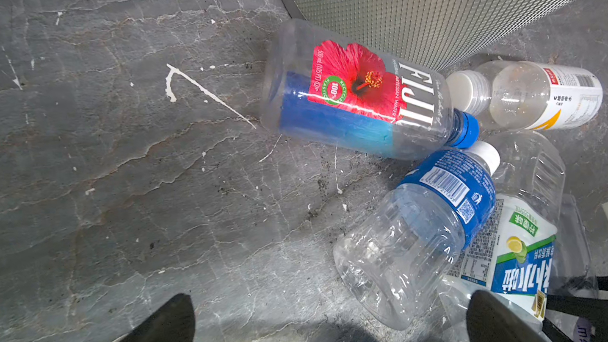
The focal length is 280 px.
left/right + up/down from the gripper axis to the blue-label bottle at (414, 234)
0.054 m right, 0.040 m down
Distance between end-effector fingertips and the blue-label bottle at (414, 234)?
~0.105 m
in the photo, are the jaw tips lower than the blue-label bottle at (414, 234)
yes
